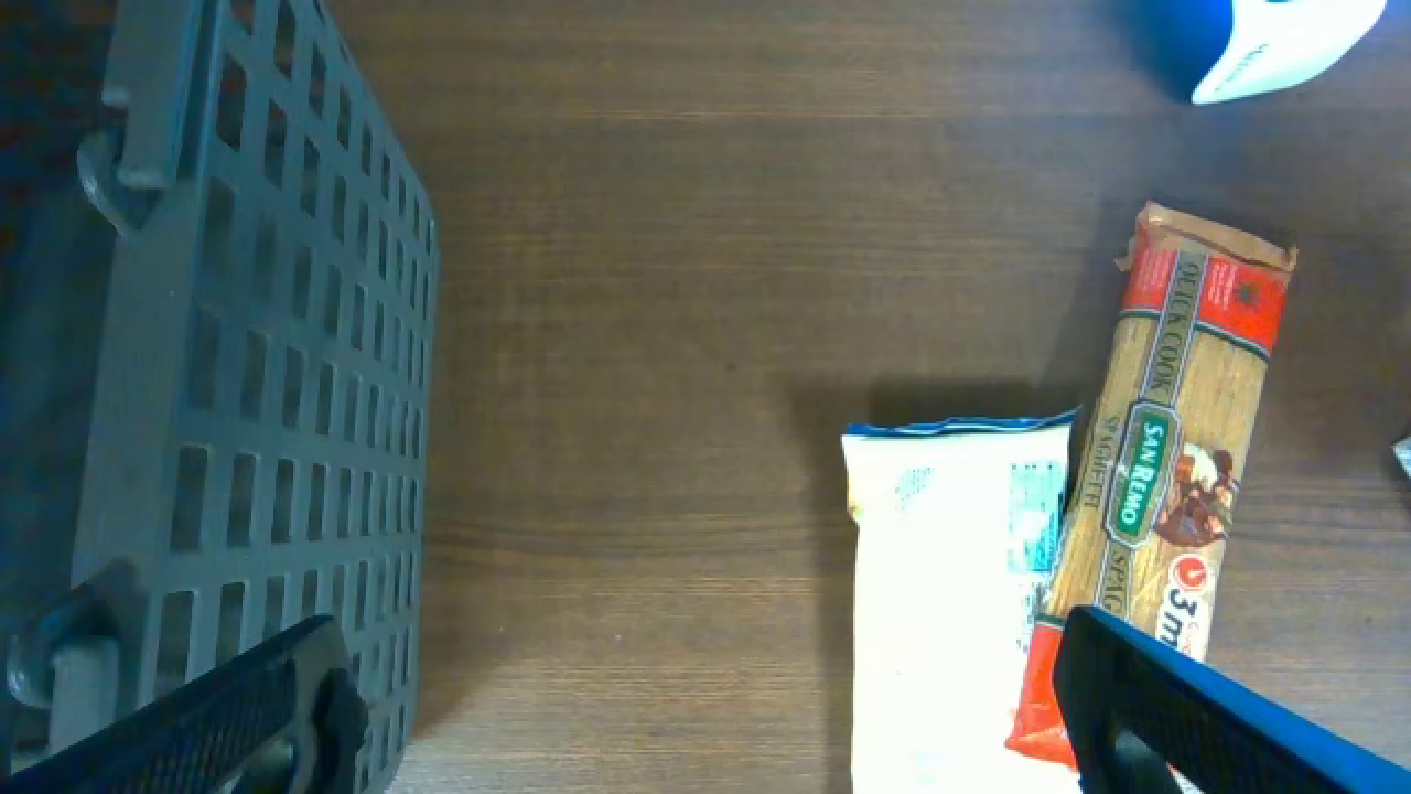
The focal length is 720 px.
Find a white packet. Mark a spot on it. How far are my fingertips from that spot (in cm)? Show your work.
Where the fingertips would meet: pixel (704, 653), depth ~ 9.5 cm
White packet: pixel (957, 477), depth ~ 38.3 cm
Forward = object depth - fingertip depth = 38.3 - 9.5 = 28.8 cm
Right of the fingertips ~ 13.3 cm
Down from the fingertips ~ 0.8 cm
Total distance = sqrt(forward**2 + right**2 + down**2) = sqrt(28.8**2 + 13.3**2 + 0.8**2) = 31.7 cm
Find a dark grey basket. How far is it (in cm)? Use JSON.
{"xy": [252, 477], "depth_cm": 21.5}
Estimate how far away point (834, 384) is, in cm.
42.7
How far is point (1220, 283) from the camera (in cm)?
39.9
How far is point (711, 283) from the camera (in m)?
0.44
